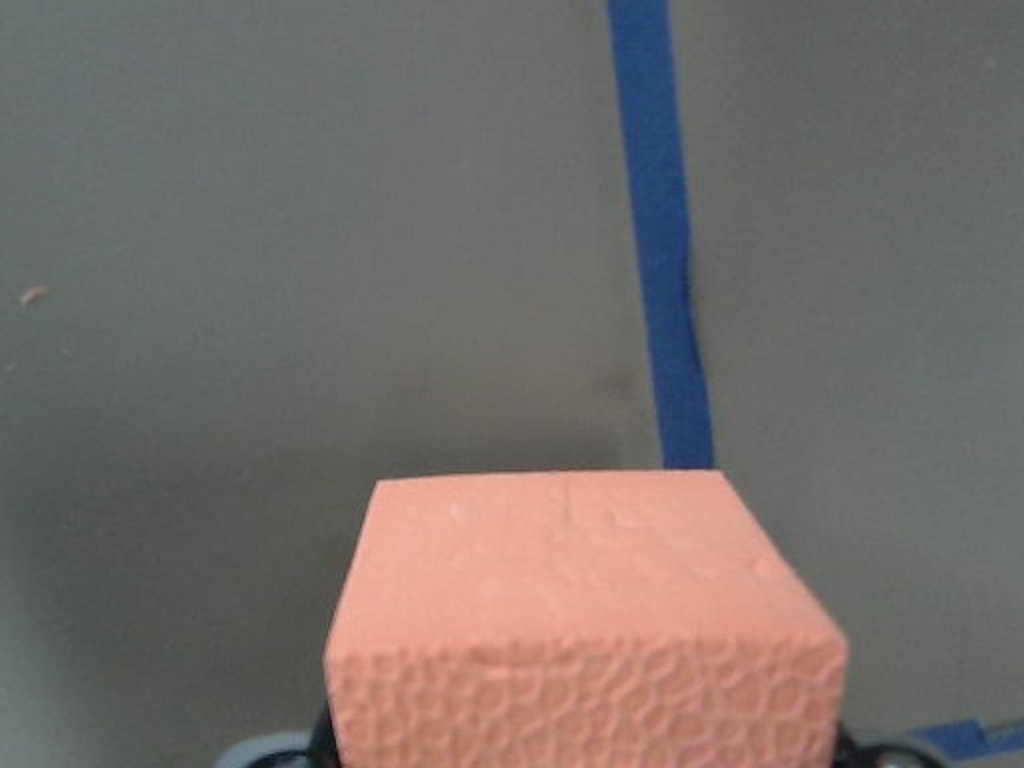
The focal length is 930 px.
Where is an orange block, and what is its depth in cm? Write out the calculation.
Pixel: (585, 675)
Endpoints: (333, 705), (838, 705)
Size in pixels = 838 - 333 = 505 px
Actual size: about 5.7 cm
Distance = focal length * actual size / size in pixels = 930 * 5.7 / 505 = 10.5 cm
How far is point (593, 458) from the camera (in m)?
0.162
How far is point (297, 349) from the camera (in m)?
0.155
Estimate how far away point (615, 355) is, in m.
0.157
